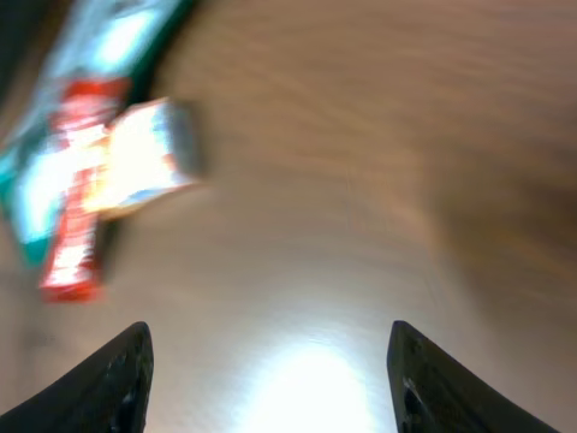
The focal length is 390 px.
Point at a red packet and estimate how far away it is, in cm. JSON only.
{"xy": [70, 283], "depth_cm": 26.0}
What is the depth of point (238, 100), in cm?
24.6
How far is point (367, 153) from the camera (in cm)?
20.1
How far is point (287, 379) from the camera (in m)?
0.203
